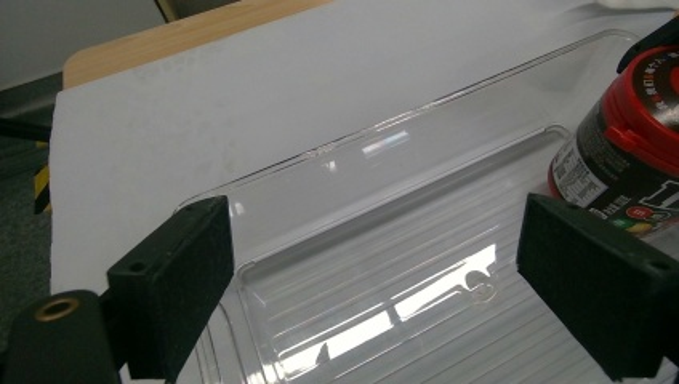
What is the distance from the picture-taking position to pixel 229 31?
14.86 inches

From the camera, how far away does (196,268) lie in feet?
0.254

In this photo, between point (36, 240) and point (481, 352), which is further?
point (36, 240)

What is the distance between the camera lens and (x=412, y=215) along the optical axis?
226mm

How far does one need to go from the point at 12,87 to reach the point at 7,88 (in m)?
0.016

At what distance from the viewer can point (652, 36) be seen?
0.161 metres

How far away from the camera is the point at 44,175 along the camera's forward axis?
1116mm

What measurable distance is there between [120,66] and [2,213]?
1.090m

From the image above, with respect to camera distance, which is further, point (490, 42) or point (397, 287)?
point (490, 42)

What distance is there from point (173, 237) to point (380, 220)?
0.536ft

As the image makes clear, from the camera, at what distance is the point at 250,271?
8.40 inches

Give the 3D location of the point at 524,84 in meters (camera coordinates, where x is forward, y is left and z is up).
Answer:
(0.281, -0.150, 0.088)

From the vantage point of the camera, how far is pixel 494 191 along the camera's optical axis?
23.0cm

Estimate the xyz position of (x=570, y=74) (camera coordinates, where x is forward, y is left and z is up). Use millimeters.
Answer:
(282, -189, 97)

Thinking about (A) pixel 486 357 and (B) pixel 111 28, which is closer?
(A) pixel 486 357

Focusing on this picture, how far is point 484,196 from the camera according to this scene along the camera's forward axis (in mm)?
228

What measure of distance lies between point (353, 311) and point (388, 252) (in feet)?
0.136

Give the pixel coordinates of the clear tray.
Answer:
(380, 130)
